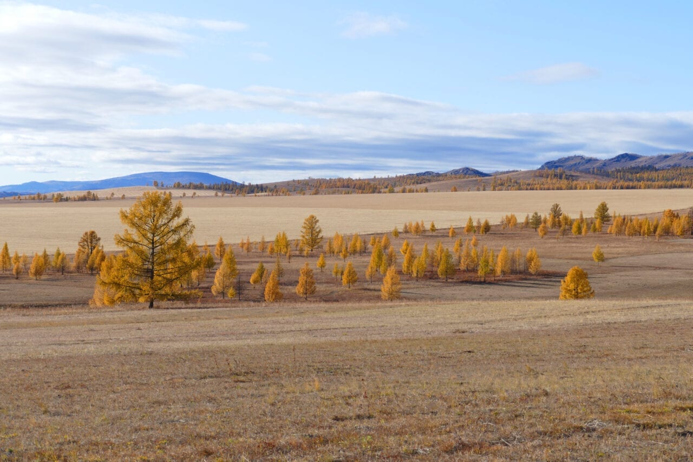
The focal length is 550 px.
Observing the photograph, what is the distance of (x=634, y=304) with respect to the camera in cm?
3850

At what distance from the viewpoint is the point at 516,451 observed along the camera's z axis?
35.4 feet

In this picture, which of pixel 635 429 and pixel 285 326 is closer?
pixel 635 429

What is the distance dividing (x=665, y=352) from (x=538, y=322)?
9.93 m

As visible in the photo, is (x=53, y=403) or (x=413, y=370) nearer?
(x=53, y=403)

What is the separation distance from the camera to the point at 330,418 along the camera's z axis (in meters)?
13.5

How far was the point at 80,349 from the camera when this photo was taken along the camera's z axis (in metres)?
24.5

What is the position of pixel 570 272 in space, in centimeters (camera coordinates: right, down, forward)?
(2618, 481, 6425)

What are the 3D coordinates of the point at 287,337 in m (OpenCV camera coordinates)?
(-3.02, 5.40, 27.95)

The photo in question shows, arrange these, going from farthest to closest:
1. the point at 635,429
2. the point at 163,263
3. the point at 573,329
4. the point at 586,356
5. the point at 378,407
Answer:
1. the point at 163,263
2. the point at 573,329
3. the point at 586,356
4. the point at 378,407
5. the point at 635,429

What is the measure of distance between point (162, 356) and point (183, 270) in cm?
2270

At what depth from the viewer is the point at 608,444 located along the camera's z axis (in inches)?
434

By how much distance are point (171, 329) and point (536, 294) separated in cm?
6022

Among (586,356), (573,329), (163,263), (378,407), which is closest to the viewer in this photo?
(378,407)

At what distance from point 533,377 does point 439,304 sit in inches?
1017

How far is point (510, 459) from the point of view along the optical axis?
10445mm

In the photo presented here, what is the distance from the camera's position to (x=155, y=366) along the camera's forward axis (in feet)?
67.7

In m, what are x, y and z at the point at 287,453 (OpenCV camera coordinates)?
(-1.20, 4.51, 11.14)

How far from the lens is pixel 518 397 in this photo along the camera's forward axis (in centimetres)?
1470

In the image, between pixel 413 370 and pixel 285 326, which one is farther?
pixel 285 326

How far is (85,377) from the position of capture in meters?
19.1

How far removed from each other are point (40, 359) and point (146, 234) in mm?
22025

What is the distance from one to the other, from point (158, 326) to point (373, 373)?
58.0 ft
